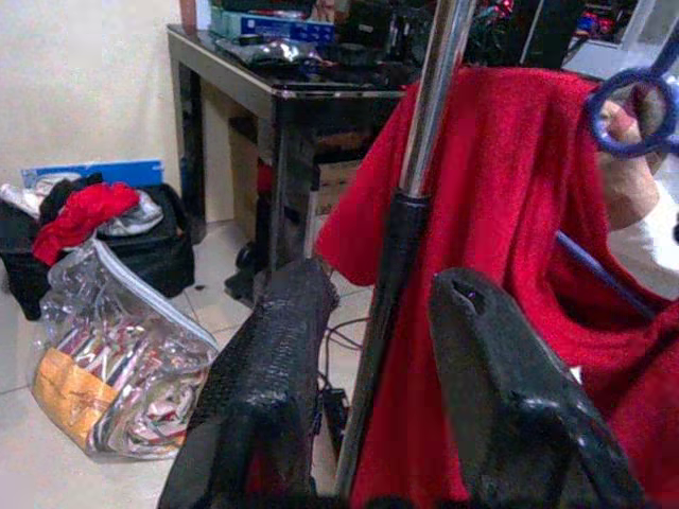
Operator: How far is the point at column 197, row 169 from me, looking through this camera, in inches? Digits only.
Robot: 52.1
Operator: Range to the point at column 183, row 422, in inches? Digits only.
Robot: 32.2
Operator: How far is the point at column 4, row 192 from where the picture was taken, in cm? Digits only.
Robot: 106.9
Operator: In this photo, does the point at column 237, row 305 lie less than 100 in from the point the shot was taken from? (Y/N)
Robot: Y.
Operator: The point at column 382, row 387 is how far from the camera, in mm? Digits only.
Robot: 413
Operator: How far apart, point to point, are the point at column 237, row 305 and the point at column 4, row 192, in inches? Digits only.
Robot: 25.1
